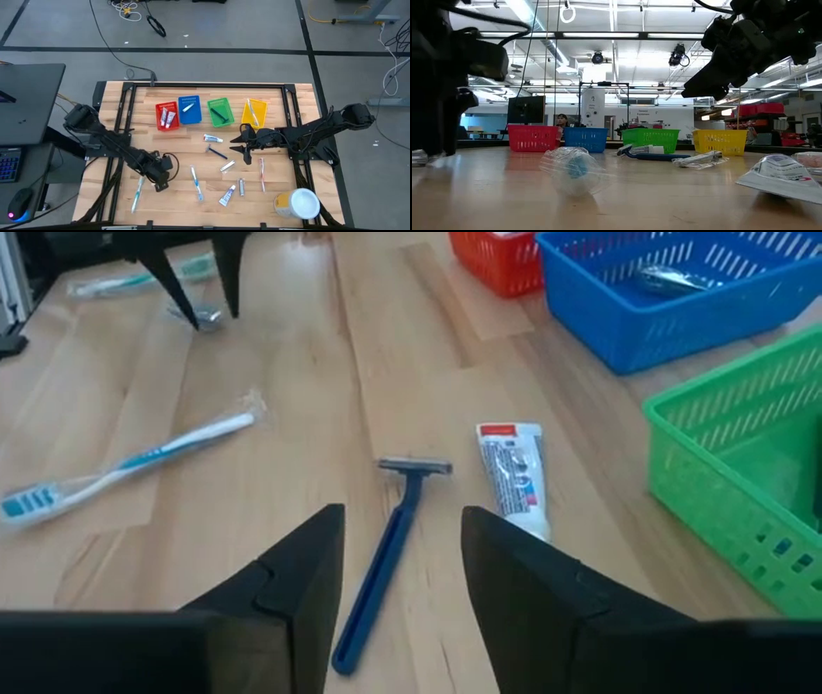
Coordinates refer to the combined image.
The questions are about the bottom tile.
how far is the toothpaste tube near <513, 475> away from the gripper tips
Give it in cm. Looks like 13.9 cm.
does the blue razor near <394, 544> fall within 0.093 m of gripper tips No
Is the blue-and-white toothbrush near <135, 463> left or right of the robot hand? Pretty sure it's left.
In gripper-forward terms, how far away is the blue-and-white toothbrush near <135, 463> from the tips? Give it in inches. The blue-and-white toothbrush near <135, 463> is 6.9 in ahead.
